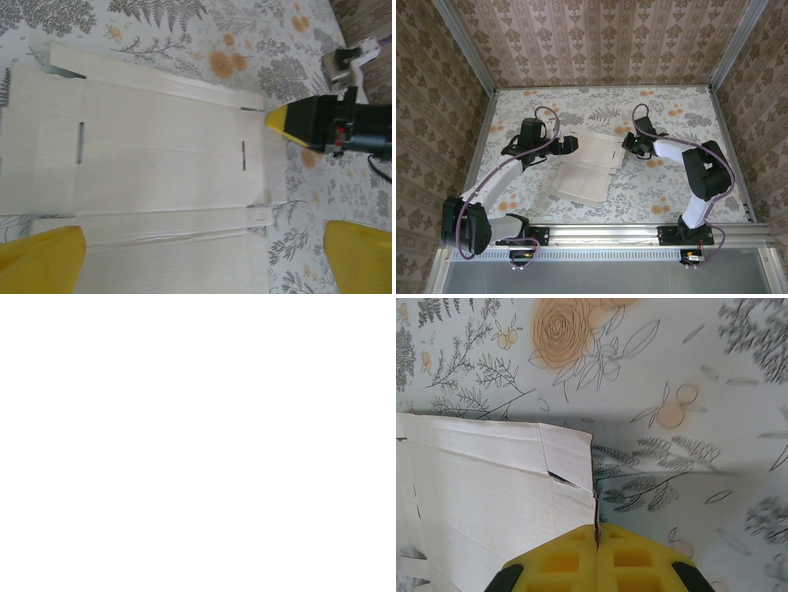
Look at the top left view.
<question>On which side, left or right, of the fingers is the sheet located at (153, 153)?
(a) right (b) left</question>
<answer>b</answer>
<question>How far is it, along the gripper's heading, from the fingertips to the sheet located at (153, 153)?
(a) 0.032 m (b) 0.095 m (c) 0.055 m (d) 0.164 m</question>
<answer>d</answer>
